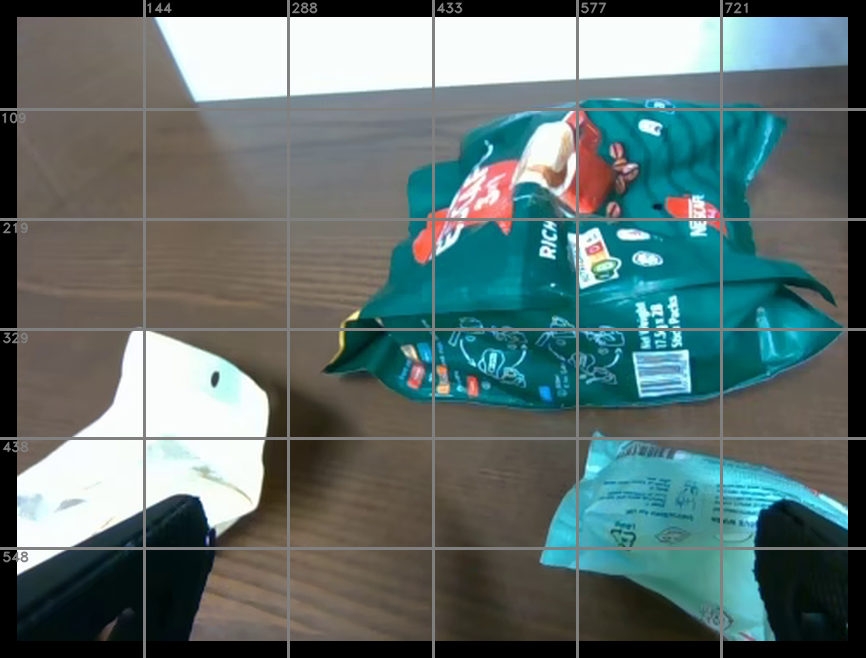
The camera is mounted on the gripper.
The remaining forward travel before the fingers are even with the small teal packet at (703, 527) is 6.7 cm.
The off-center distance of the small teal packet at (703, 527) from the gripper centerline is 7.4 cm right.
